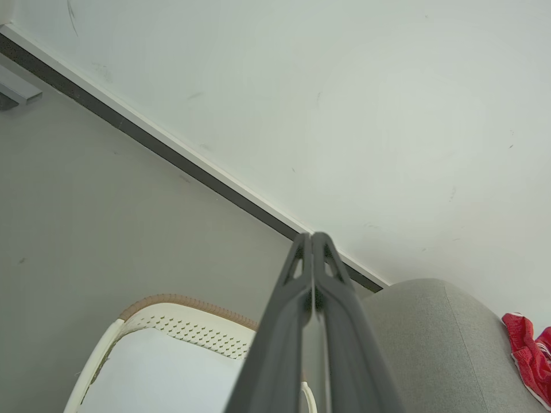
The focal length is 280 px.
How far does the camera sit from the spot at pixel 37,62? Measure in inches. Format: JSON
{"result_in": 25.5}

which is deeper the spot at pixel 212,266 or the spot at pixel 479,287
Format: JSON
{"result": "spot at pixel 479,287"}

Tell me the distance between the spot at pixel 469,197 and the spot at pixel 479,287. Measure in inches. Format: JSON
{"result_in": 17.2}

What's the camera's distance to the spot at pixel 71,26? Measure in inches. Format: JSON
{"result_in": 23.8}

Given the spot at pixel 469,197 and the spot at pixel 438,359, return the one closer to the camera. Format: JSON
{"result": "spot at pixel 438,359"}

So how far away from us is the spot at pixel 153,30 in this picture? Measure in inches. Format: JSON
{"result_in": 23.0}

